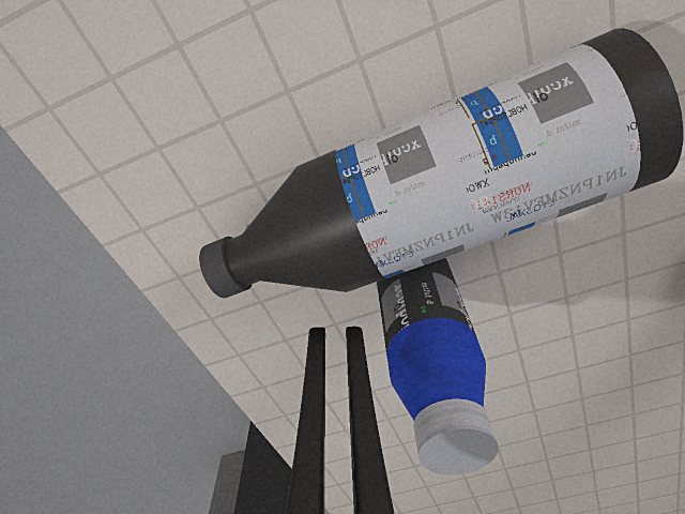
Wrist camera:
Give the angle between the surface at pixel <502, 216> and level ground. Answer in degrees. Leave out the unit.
14
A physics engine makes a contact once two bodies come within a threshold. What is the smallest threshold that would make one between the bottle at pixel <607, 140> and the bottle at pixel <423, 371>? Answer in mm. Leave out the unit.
5
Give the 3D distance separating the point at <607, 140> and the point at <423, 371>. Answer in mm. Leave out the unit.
113
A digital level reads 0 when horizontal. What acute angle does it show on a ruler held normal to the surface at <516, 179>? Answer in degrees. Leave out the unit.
80
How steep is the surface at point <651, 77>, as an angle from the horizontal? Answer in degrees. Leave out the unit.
40
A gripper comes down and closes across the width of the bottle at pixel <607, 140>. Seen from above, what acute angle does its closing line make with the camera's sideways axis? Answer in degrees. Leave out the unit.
68
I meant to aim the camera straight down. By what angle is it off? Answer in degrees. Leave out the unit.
34
